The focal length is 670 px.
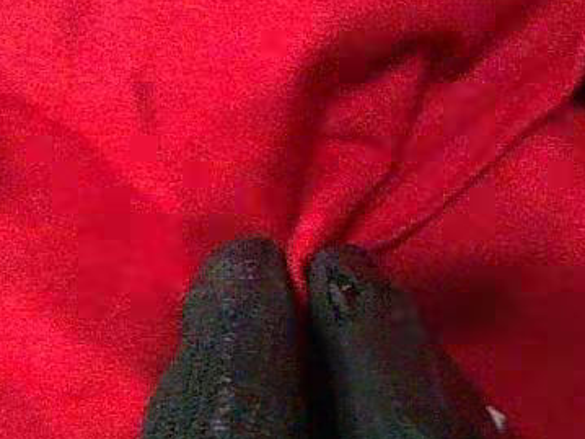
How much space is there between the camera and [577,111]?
0.321 feet

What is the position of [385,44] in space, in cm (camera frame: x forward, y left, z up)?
(9.1, -1.2, 2.4)

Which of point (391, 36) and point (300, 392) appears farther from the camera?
point (391, 36)

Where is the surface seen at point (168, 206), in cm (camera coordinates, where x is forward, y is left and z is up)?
(10.5, 2.0, 0.2)

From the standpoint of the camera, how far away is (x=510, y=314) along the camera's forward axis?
10.0cm

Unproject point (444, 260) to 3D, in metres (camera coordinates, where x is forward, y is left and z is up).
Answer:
(0.102, -0.023, -0.006)

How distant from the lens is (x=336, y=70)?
93mm

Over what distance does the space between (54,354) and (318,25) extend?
5.9 cm

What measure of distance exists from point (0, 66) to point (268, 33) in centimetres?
5.0

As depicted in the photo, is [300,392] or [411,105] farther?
[411,105]

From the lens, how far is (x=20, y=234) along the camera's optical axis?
10.3 cm

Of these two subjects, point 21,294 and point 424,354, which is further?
point 21,294

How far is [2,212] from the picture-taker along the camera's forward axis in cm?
10.5

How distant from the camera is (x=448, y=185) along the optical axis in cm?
10.0

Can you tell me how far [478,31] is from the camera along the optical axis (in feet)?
0.304

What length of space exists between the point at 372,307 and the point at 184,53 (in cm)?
4.8

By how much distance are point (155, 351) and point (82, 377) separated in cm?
1.1

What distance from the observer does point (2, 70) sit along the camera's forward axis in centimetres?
10.9

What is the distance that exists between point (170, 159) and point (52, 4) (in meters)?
0.031

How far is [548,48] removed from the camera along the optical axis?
0.095 metres

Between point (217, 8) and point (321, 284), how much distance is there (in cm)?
4.2
